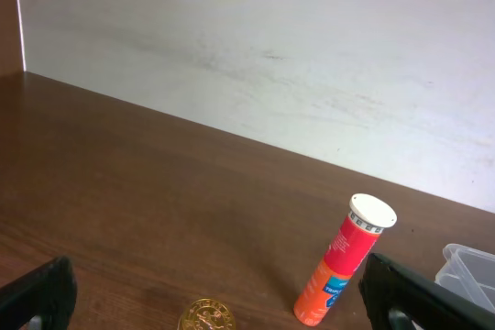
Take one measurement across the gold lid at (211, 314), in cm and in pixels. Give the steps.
Physical size ≈ 4.4 cm
Edges: (182, 314), (231, 314)
Size in the image = 231 - 182 = 49 px
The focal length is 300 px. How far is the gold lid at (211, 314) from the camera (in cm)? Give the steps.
Depth = focal length * physical size / size in the image = 300 * 4.4 / 49 = 26.9 cm
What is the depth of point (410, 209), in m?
0.526
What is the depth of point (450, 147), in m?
0.556
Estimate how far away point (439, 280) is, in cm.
25.6
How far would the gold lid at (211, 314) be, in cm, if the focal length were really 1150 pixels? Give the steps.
Depth = focal length * physical size / size in the image = 1150 * 4.4 / 49 = 103.3 cm
